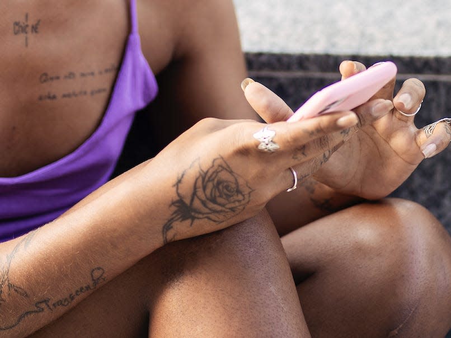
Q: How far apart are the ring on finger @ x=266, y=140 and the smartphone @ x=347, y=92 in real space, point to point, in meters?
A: Straight line: 0.074 m.
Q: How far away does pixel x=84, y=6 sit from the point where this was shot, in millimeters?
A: Roughly 898 mm.
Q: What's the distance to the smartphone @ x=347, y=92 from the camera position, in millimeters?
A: I'd say 645 mm.
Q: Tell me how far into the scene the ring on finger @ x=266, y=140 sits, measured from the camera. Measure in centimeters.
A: I'd estimate 66.4 cm.
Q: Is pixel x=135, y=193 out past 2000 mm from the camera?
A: nope
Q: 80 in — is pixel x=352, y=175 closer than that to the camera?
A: yep
